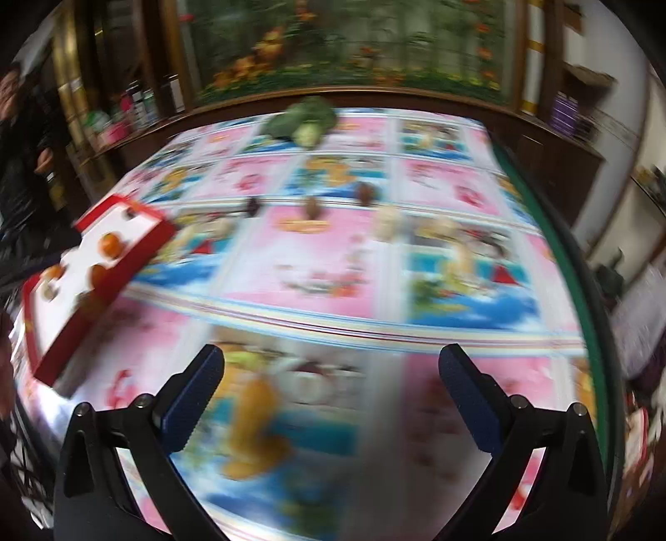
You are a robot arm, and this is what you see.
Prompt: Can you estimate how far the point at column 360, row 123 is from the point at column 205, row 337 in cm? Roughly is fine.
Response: 44 cm

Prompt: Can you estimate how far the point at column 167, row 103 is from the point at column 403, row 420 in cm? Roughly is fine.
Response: 185 cm

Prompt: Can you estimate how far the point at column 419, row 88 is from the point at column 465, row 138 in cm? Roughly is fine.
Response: 84 cm

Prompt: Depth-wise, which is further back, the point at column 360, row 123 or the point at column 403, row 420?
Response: The point at column 360, row 123

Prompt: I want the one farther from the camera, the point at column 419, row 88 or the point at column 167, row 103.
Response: The point at column 167, row 103

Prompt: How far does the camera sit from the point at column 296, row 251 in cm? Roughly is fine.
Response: 23 cm

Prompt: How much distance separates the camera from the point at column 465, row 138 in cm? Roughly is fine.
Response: 38 cm

